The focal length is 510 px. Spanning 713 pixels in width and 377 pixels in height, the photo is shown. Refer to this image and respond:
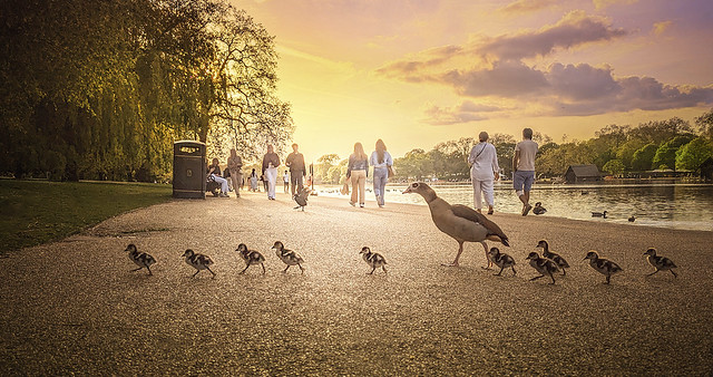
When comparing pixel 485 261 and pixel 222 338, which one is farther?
pixel 485 261

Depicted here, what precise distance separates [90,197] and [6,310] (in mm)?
17190

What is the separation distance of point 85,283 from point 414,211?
14643 millimetres

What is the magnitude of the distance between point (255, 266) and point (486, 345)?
4.71 meters

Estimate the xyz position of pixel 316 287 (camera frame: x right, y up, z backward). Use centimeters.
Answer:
(-50, -125, -640)

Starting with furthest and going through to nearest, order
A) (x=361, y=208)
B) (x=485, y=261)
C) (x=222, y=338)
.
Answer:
(x=361, y=208), (x=485, y=261), (x=222, y=338)

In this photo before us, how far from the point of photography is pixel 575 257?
28.9 feet

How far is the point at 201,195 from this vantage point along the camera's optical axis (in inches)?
973

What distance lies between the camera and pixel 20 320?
4969 millimetres

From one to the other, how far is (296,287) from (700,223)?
16644 mm

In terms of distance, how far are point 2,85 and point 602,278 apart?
634 inches

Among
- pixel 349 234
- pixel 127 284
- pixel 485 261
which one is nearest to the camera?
pixel 127 284

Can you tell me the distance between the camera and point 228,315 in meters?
5.10

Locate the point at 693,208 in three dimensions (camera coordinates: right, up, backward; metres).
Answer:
(17.20, -1.00, -25.88)

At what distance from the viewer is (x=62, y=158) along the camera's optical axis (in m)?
23.0

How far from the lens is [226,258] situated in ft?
28.2

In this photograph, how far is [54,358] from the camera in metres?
3.93

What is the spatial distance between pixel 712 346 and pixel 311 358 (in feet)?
10.7

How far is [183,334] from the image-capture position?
450cm

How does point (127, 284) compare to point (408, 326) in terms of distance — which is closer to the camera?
point (408, 326)

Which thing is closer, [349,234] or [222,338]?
[222,338]

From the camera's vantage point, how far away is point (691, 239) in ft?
37.3

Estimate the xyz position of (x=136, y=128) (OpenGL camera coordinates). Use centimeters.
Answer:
(-971, 263, -2238)
